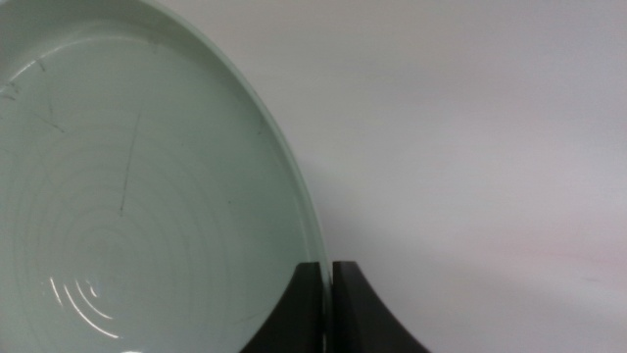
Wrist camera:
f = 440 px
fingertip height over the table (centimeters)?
12.1 centimetres.
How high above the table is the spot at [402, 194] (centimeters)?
0.0 centimetres.
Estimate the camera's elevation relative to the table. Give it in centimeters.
24.1 centimetres.
